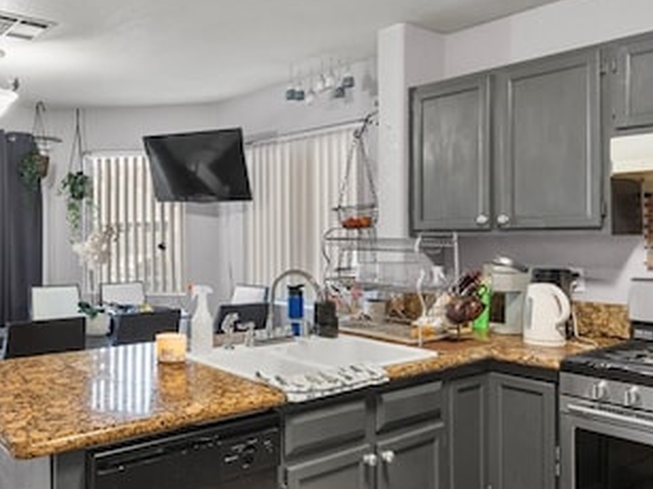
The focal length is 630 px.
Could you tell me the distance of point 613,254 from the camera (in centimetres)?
309

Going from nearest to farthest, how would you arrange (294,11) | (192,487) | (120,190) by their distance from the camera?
(192,487) → (294,11) → (120,190)

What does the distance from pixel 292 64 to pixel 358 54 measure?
1.56 feet

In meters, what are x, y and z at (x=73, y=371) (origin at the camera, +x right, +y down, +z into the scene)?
(-0.87, 0.44, 2.02)

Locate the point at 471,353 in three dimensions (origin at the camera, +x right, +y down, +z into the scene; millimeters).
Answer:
(526, 420, 2569)

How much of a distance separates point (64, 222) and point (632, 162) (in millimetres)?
4225

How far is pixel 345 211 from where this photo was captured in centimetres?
424

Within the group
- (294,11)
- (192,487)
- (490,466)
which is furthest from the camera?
(294,11)

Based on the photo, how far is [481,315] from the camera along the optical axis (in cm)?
310

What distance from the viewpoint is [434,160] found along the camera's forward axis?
331 centimetres

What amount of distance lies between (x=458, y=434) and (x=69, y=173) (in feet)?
13.1

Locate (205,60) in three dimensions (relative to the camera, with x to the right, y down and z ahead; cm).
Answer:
(-80, -119, 395)

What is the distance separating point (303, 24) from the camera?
132 inches

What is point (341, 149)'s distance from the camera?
170 inches

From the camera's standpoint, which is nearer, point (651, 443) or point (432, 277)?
point (651, 443)

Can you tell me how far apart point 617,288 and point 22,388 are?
8.34ft

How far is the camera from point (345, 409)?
204 centimetres

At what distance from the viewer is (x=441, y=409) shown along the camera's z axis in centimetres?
244

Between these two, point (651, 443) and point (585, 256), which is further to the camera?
point (585, 256)

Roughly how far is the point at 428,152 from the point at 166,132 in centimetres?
274

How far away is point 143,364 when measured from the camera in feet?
7.07

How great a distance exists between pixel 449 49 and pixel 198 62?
5.02 feet

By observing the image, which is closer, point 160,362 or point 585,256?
point 160,362
